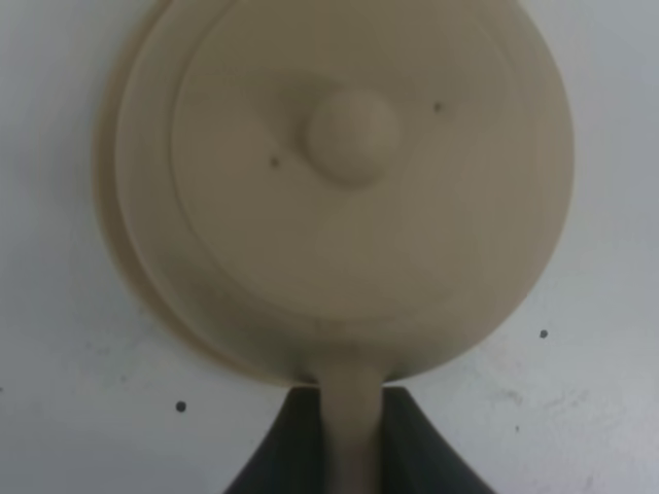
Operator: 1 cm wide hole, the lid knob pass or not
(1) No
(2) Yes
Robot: 1
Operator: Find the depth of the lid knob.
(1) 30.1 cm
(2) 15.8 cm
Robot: 2
